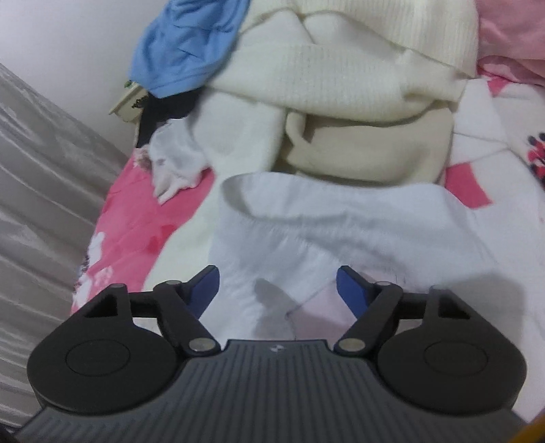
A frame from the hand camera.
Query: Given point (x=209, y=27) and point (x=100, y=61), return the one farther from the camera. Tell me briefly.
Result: Point (x=100, y=61), by depth.
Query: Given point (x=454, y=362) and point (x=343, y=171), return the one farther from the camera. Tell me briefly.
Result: Point (x=343, y=171), by depth.
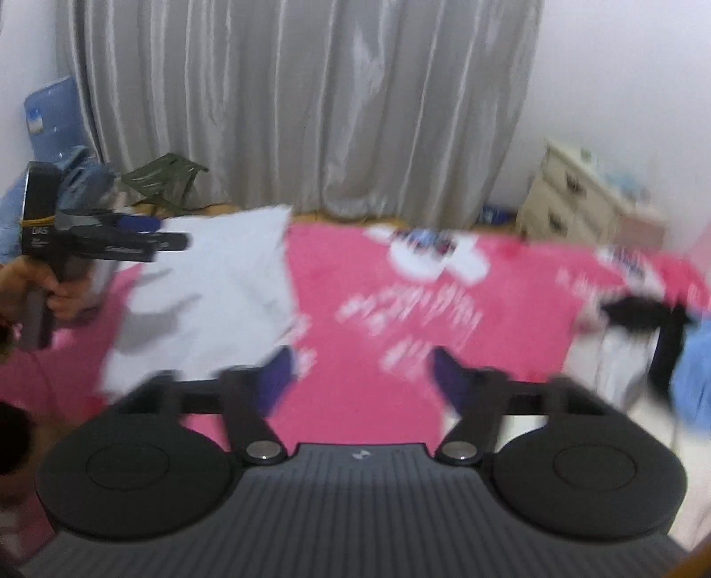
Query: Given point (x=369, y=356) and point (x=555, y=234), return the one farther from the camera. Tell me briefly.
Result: Point (x=555, y=234), by depth.
